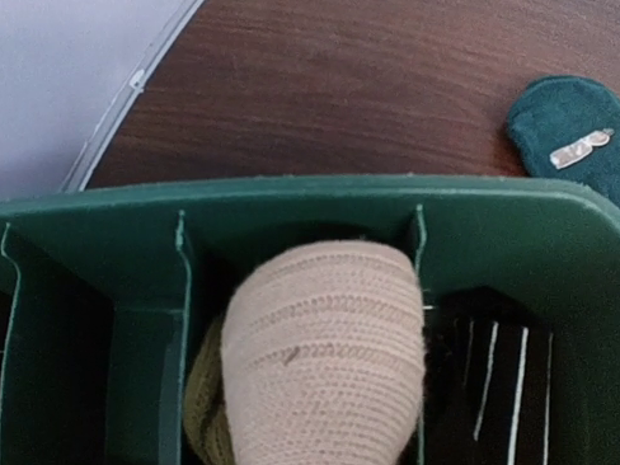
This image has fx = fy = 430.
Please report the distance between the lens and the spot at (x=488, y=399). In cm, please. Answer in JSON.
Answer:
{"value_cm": 13}
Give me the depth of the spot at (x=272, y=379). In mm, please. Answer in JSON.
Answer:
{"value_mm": 76}
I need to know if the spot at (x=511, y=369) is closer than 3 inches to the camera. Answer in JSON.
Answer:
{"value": false}
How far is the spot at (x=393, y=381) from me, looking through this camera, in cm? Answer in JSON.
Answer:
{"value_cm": 8}
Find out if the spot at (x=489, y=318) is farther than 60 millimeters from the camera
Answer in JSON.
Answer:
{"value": true}
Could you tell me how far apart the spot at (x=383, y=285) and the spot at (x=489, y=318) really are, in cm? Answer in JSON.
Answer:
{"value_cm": 7}
